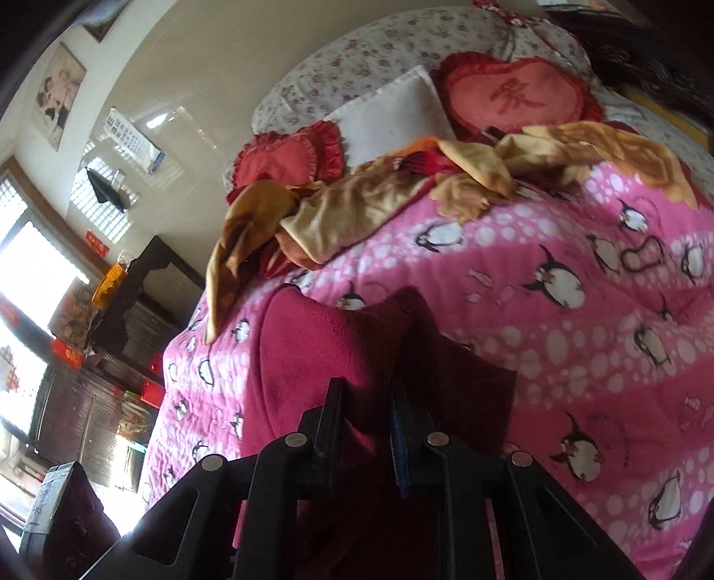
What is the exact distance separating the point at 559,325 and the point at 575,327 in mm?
13

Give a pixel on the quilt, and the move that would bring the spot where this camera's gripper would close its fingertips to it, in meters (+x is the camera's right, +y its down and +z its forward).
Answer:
(580, 335), offset (0.162, -0.023, 0.026)

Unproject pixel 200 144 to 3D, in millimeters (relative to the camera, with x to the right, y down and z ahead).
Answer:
(-768, -836, 974)

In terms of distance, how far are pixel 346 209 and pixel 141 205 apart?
67.77 inches

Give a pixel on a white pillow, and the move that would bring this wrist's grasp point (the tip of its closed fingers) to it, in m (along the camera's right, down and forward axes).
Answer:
[393, 121], offset (0.079, -0.499, 0.397)

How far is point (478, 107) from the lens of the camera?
469 millimetres

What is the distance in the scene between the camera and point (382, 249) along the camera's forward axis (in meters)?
0.29

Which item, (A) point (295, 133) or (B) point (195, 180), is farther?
(B) point (195, 180)

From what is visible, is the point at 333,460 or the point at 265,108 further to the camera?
the point at 265,108

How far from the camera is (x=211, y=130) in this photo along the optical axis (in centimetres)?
92.1

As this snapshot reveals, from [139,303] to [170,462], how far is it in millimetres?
2207

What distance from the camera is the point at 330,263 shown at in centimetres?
34.1

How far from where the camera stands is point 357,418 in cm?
10.7

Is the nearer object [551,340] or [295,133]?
[551,340]

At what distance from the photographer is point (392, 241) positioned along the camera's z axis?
29.5 centimetres

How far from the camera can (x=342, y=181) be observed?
37.2cm

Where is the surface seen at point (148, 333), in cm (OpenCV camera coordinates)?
(-189.5, 14.0, 194.8)

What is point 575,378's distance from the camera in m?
0.15

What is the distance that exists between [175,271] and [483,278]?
205.9 cm
